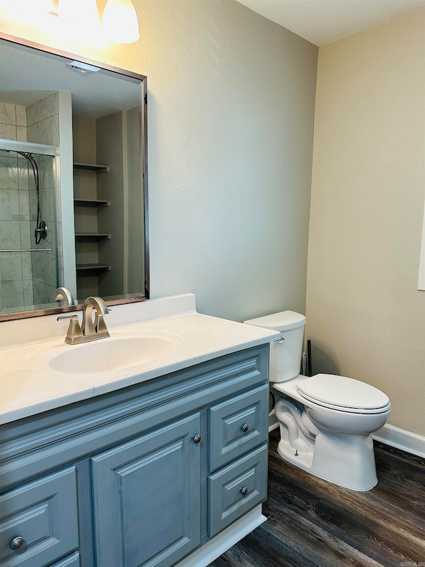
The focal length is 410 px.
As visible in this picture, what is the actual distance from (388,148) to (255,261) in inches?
38.3

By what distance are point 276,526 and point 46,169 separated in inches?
66.6

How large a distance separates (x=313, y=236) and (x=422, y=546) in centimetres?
174

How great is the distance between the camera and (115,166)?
1660 mm

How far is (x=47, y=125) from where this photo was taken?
1.47 metres

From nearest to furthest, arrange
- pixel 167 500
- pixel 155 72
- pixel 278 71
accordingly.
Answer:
pixel 167 500, pixel 155 72, pixel 278 71

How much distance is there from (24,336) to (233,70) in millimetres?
1600

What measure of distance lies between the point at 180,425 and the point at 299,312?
1588 mm

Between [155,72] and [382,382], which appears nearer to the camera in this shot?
[155,72]

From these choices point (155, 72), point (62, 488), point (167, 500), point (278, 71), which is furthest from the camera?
point (278, 71)

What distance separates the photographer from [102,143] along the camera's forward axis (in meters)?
1.62

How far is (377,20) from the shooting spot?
2232 mm

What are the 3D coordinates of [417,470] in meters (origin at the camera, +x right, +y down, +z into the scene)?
(1.07, 0.98, 2.16)

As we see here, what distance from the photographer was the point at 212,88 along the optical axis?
1.99 metres

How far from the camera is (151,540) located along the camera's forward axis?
4.21 ft

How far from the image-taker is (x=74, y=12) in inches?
56.2

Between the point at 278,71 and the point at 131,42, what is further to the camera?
the point at 278,71

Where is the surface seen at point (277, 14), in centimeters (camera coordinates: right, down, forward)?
(34, -141, 217)

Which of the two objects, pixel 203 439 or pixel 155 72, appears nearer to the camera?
pixel 203 439

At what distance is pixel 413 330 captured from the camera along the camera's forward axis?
7.57ft

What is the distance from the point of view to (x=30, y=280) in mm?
1461

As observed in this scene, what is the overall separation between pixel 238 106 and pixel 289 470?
1.90 metres

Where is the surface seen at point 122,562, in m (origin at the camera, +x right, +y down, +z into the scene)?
(-0.26, 0.82, 1.21)
